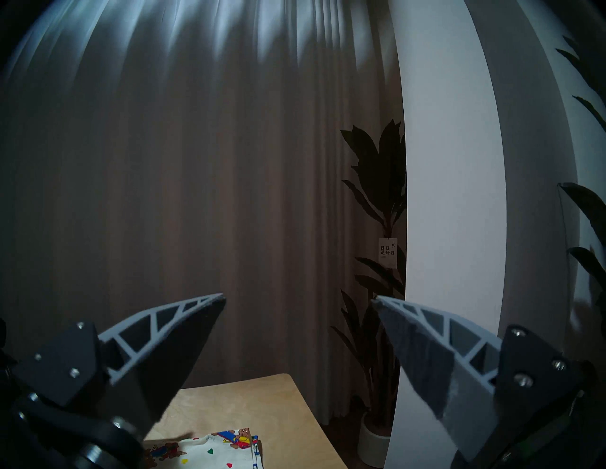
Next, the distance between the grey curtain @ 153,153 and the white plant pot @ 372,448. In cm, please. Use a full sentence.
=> The actual distance between the grey curtain @ 153,153 and the white plant pot @ 372,448 is close to 157.7 cm.
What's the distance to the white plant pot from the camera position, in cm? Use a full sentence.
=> As far as I can tell, the white plant pot is 84.9 cm from the camera.
